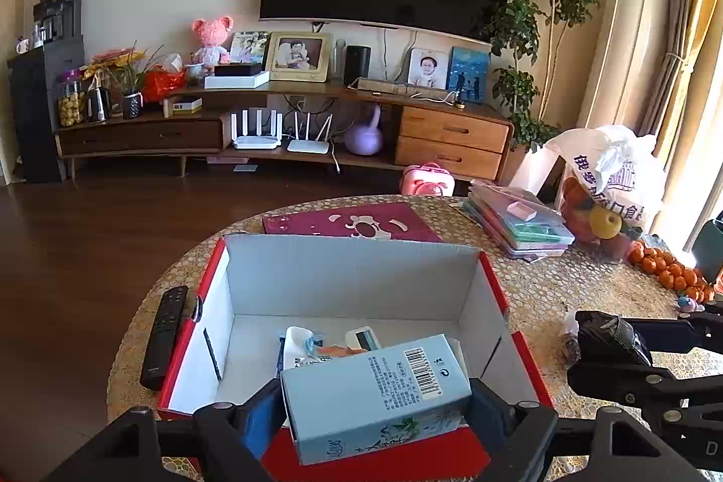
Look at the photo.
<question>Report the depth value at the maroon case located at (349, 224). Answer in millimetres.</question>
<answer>Approximately 584 mm.</answer>
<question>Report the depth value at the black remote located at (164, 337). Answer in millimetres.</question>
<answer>Approximately 364 mm.</answer>
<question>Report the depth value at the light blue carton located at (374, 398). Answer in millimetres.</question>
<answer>Approximately 130 mm.</answer>
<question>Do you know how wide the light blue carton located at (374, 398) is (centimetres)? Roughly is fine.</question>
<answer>Approximately 4 cm.</answer>
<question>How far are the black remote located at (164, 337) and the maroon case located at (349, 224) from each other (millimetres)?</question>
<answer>Approximately 329 mm.</answer>
